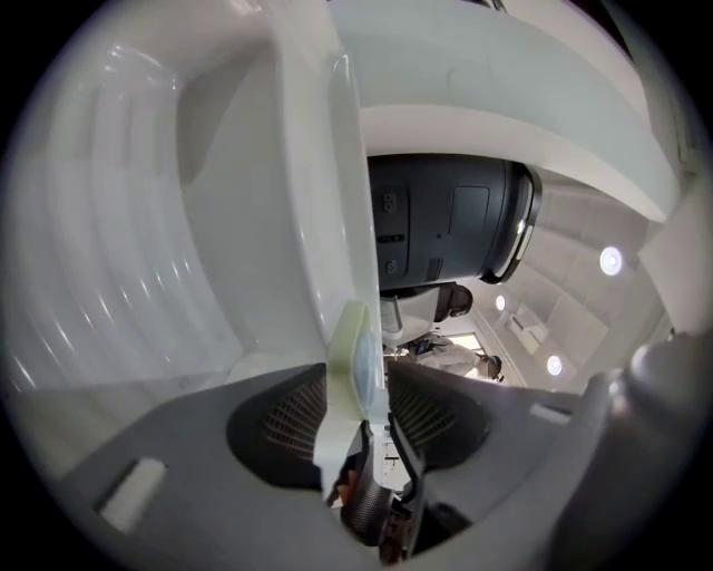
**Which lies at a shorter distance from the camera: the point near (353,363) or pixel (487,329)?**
the point near (353,363)

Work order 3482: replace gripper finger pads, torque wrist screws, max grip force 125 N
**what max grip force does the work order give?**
125 N

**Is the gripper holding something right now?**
Yes, it is

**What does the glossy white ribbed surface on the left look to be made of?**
Looks like smooth plastic

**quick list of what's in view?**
Gripper jaws, pale green piece, glossy white surfaces, dark grey device, people, round lights

